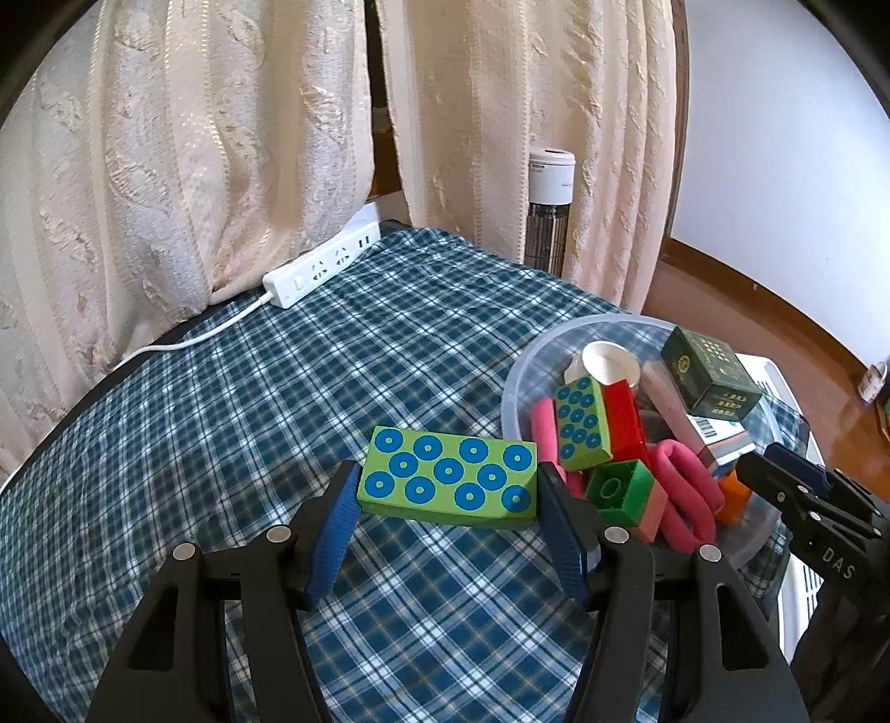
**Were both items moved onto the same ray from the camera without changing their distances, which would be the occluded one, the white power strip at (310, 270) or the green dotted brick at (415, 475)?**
the white power strip

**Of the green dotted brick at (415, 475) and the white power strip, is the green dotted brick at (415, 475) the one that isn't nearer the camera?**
no

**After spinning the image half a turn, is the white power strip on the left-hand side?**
no

